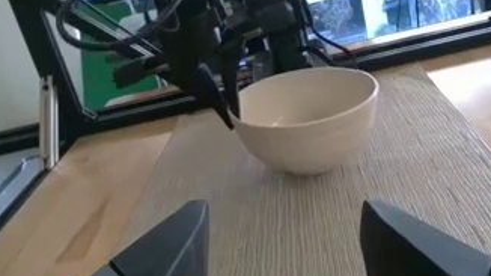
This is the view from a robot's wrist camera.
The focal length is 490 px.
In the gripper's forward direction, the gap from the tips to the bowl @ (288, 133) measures 12.3 in.
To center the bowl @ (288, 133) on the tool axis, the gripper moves 1.1 in to the right and 3.7 in down.
